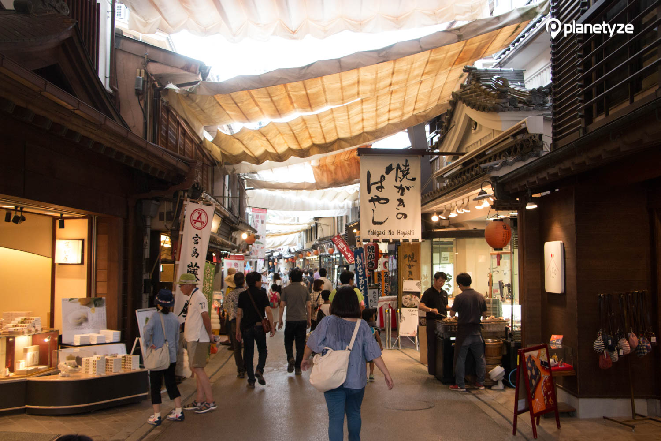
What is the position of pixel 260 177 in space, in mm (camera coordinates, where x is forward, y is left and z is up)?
(21656, 2975, 1800)

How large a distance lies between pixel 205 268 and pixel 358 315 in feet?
20.9

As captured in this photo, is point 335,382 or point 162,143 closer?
point 335,382

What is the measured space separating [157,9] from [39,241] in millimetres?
4334

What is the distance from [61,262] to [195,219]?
2317mm

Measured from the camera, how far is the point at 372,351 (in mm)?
5227

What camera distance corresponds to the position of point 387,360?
1157 centimetres

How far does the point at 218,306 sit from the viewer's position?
14797 millimetres

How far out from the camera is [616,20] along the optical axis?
6.27 meters

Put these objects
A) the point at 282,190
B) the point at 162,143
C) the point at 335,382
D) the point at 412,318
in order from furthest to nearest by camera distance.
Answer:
1. the point at 282,190
2. the point at 412,318
3. the point at 162,143
4. the point at 335,382

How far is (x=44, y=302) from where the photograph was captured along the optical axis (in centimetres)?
870

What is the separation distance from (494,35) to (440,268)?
843 centimetres

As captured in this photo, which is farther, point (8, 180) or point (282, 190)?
point (282, 190)

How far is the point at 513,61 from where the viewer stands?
51.7 ft

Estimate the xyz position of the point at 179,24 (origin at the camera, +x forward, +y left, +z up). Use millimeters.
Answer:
(8312, 2459, 3182)

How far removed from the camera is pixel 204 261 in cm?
952

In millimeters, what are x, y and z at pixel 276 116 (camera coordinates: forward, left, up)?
(10703, 1120, 2171)

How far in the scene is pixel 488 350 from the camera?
9219 millimetres

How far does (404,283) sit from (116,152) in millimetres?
9050

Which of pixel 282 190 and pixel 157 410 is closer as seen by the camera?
pixel 157 410

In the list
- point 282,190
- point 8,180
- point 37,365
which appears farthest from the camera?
point 282,190

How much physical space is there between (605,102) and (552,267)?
2.45 m

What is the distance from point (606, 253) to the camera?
22.7 feet
